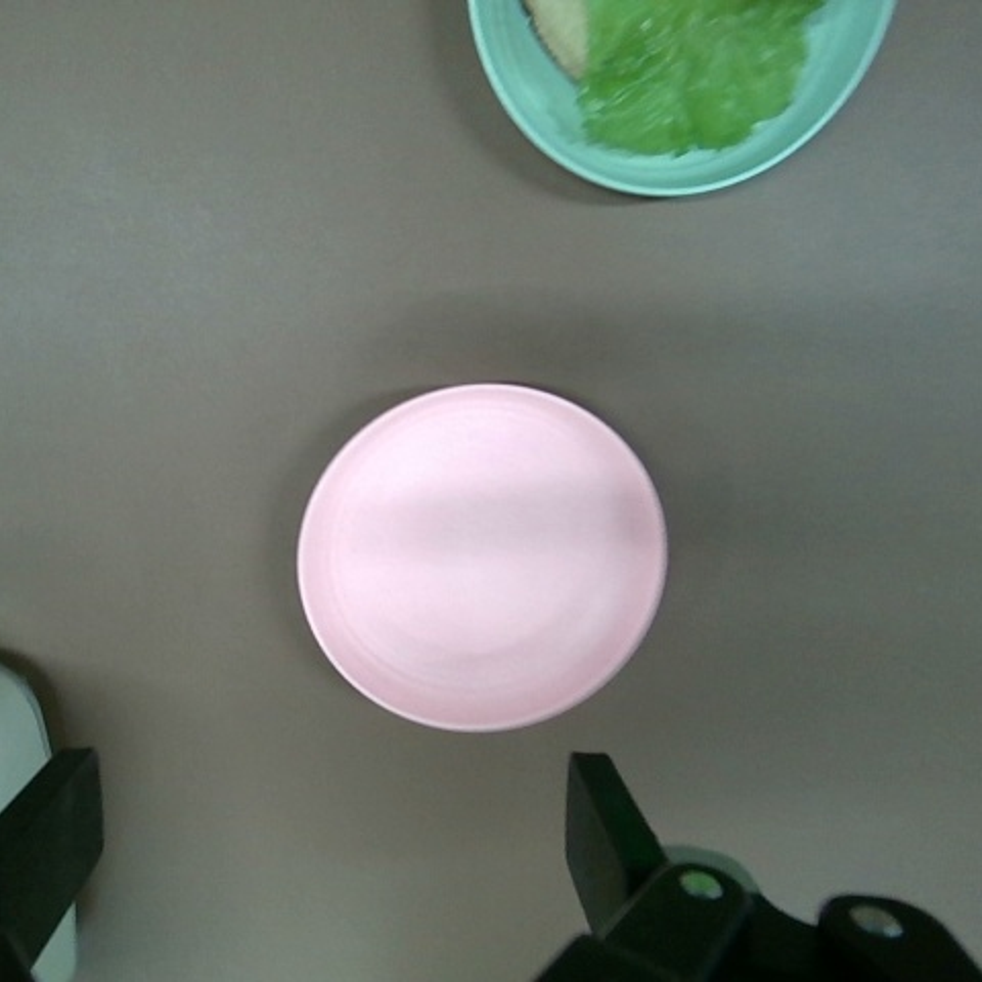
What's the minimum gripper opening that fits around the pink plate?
Around 20.2 cm across.
